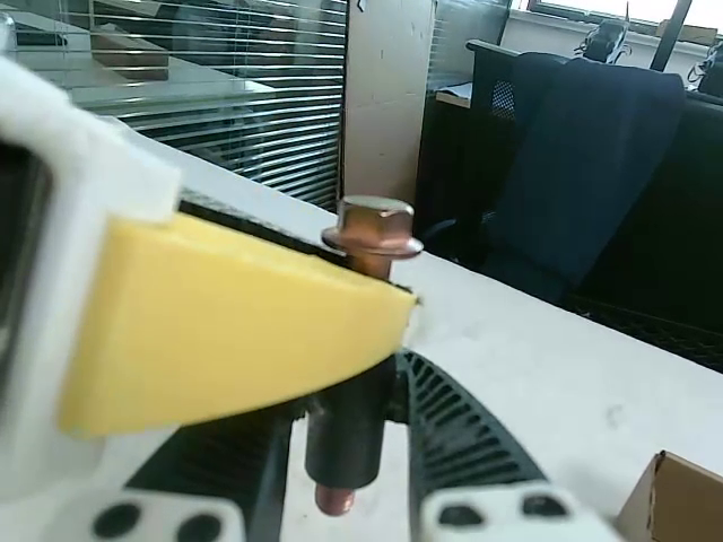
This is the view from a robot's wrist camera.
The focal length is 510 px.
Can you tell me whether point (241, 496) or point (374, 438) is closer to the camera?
point (241, 496)
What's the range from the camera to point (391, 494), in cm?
24.1
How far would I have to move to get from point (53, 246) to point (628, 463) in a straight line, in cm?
31.3
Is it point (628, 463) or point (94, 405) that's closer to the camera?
point (94, 405)
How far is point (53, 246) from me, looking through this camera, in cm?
5.5
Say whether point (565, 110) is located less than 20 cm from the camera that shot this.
No
